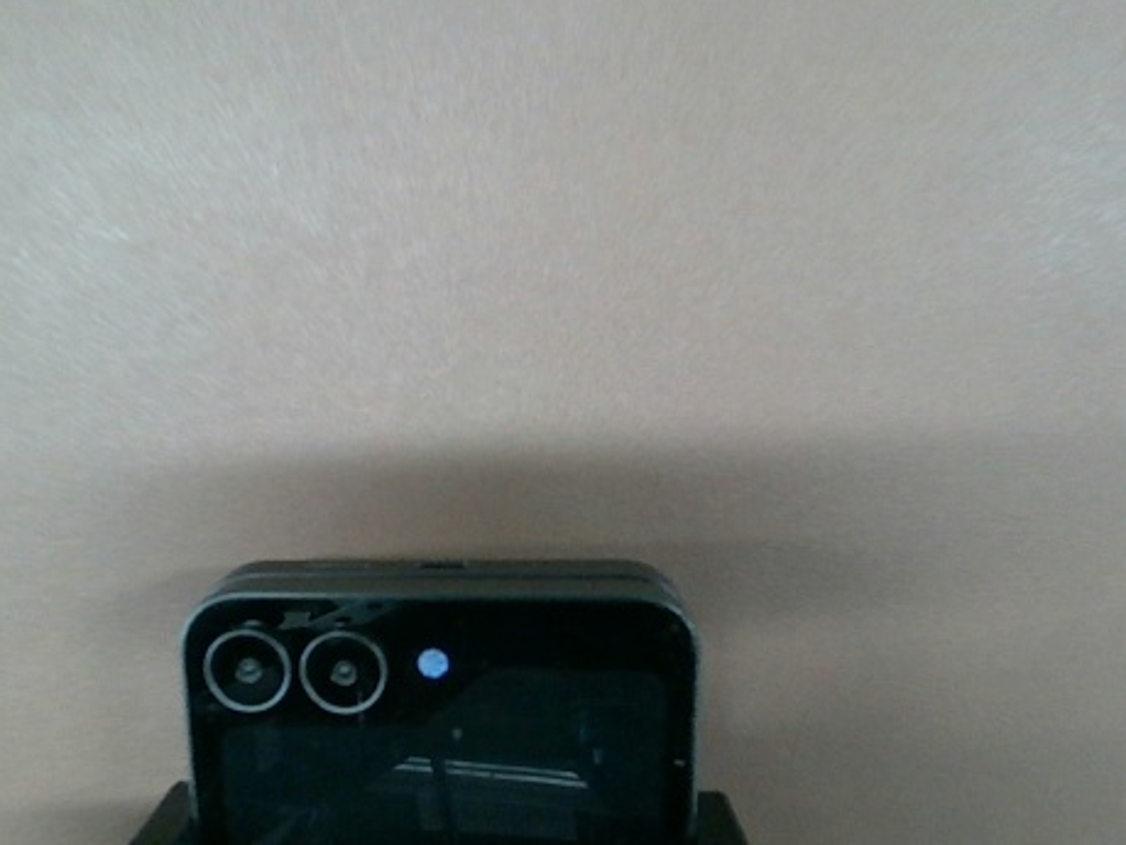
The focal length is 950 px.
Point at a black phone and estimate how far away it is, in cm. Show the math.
Position in the image: (444, 748)
Endpoints: (197, 802), (693, 802)
Apparent span = 693 - 197 = 496 px
Physical span ~ 7.0 cm
Distance = focal length * physical span / apparent span = 950 * 7.0 / 496 = 13.4 cm
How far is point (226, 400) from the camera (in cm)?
15.6
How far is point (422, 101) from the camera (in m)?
0.154
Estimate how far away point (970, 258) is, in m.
0.165
